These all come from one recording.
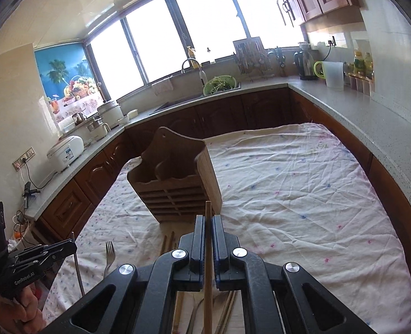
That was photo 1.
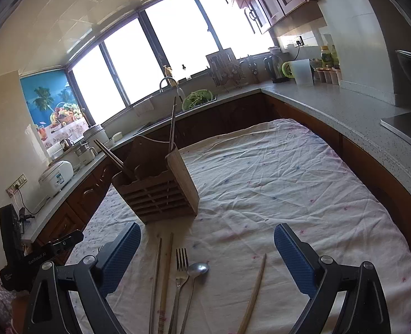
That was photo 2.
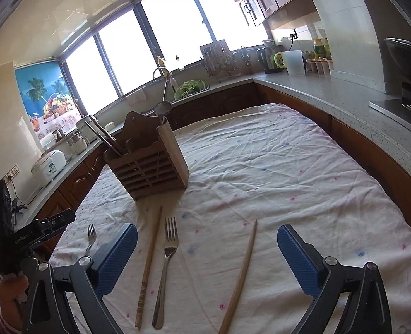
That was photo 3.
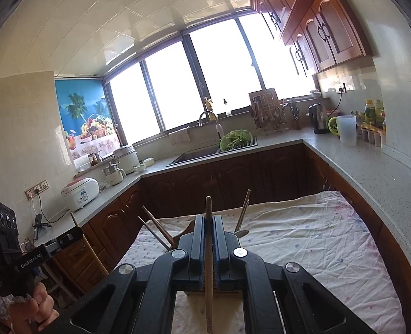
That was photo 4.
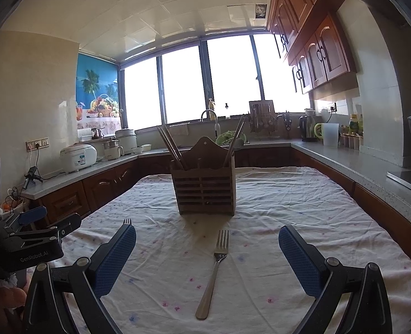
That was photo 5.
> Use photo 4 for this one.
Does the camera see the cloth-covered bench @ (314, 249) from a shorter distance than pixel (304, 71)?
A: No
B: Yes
B
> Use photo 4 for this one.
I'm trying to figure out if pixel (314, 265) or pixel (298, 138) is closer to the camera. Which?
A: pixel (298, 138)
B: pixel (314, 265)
B
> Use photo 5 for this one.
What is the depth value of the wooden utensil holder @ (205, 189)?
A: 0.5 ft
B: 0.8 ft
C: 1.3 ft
C
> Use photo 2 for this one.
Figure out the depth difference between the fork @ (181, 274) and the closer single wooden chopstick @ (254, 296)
0.2 ft
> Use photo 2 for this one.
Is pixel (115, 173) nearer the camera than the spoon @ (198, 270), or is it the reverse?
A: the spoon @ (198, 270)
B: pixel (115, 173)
A
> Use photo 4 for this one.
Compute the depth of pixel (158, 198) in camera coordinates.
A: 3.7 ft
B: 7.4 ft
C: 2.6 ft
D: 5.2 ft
D
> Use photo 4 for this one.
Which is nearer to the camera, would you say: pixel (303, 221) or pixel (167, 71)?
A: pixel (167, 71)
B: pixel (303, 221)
B
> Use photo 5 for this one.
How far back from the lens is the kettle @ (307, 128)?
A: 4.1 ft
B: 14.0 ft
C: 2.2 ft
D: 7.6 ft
A
